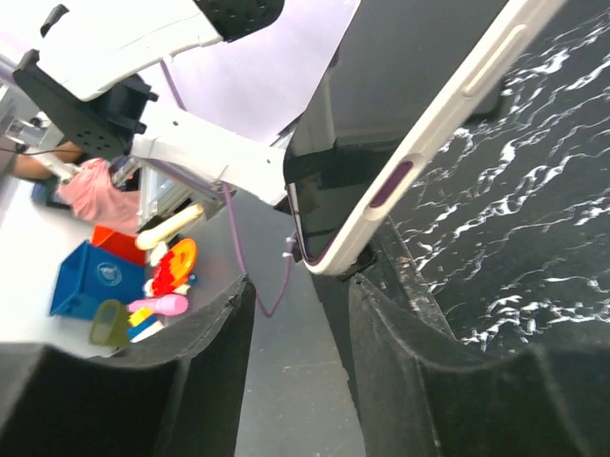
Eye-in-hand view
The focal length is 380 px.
the spot at 100,321 camera distance	2094 millimetres
measured depth of the spot at 147,142	424 millimetres
estimated depth of the spot at 45,58	335 millimetres
